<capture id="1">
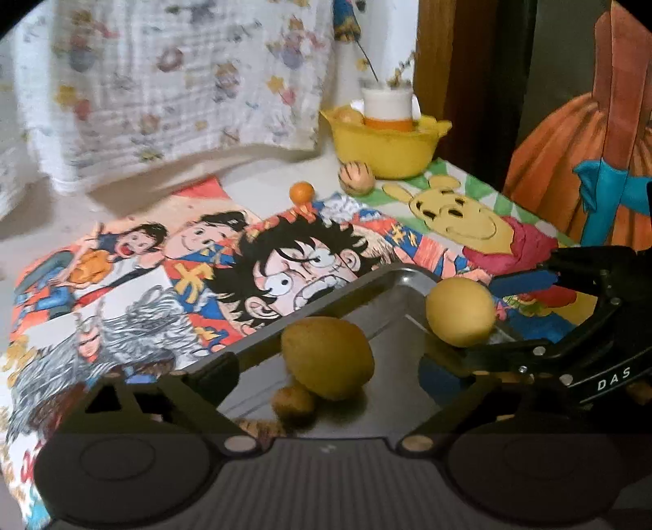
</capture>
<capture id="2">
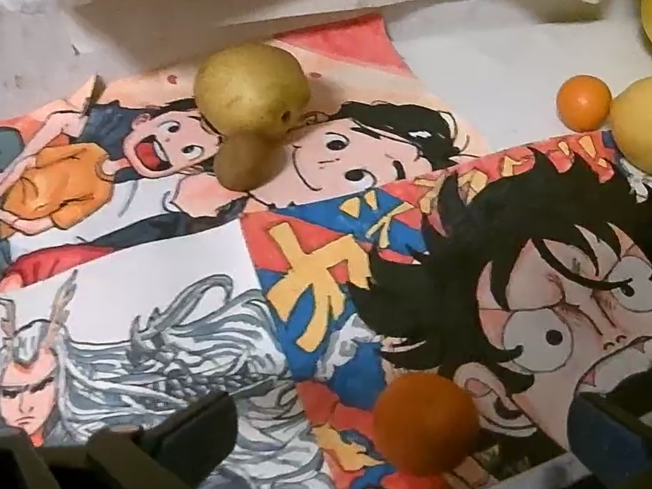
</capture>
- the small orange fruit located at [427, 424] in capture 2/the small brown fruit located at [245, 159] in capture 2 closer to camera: the small orange fruit
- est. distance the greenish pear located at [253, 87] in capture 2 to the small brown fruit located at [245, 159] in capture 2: 1.5 inches
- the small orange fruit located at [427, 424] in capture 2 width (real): 1.3 inches
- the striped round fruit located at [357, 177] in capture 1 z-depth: 16.2 inches
